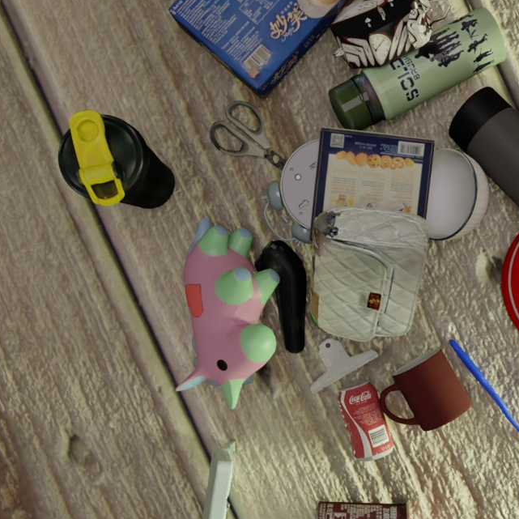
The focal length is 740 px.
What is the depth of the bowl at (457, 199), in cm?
96.1
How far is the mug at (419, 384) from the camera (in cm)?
96.0
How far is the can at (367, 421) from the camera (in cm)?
97.0
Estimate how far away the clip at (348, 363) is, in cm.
97.8
